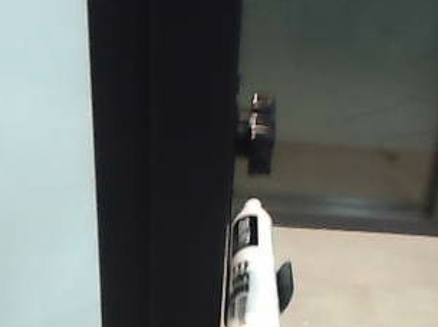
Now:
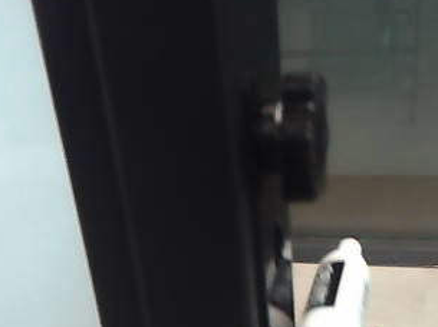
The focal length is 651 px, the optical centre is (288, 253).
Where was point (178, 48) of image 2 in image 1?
[206, 82]
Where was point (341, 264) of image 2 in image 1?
[254, 217]
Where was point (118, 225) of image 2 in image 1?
[141, 185]
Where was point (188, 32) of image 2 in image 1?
[214, 74]
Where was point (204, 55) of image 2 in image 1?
[221, 88]
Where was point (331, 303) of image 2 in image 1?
[255, 243]
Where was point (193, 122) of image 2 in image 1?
[207, 126]
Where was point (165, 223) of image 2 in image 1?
[179, 185]
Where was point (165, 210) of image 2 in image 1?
[180, 177]
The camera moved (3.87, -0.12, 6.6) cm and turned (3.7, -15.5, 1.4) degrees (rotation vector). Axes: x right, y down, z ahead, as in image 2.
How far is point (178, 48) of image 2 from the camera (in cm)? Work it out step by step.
Match in image 1: (206, 82)
Lens distortion: small
Without the rotation = (206, 82) rotated by (-3.7, 15.5, -1.4) degrees = (380, 126)
Shift in x = 380 - 178 = 202 px
Pixels from centre = 380 - 288 = 92 px
Depth = (focal length · move right - pixels from centre · move ahead) / shift = (651 · 3.87 - 92 · 6.6) / 202 = (2519.37 - 607.2) / 202 = 1912.17 / 202 = 9.5 cm
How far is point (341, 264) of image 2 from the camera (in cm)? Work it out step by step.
Match in image 1: (254, 217)
Lens distortion: small
Without the rotation = (254, 217) rotated by (-3.7, 15.5, -1.4) degrees = (432, 258)
Shift in x = 432 - 341 = 91 px
Pixels from centre = 432 - 288 = 144 px
Depth = (focal length · move right - pixels from centre · move ahead) / shift = (651 · 3.87 - 144 · 6.6) / 91 = (2519.37 - 950.4) / 91 = 1568.97 / 91 = 17.2 cm
